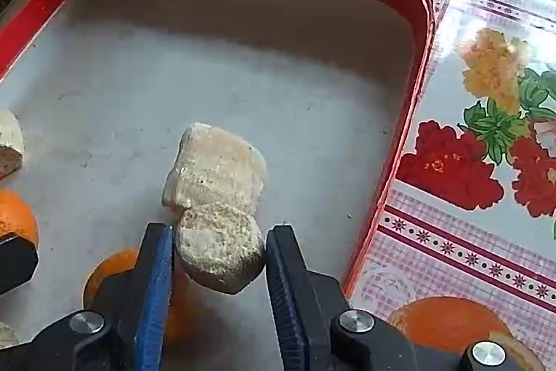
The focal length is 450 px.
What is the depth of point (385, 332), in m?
0.076
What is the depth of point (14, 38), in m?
0.231
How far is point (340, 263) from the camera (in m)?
0.136
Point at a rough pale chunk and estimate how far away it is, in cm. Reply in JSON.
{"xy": [220, 256], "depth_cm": 11.5}
